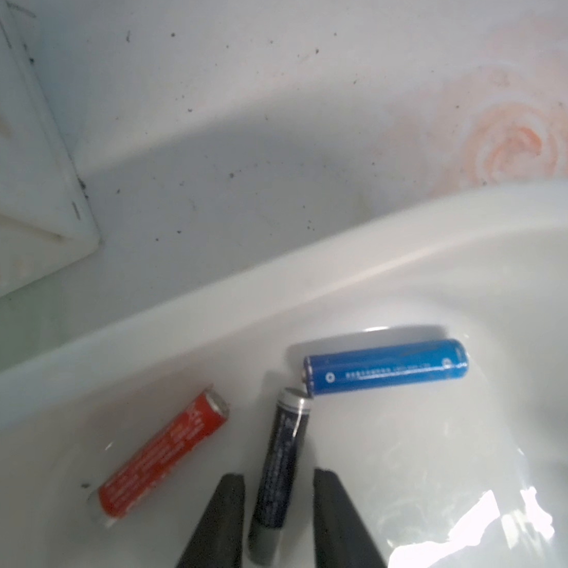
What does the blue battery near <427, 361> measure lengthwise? Around 0.043 m, longest side.
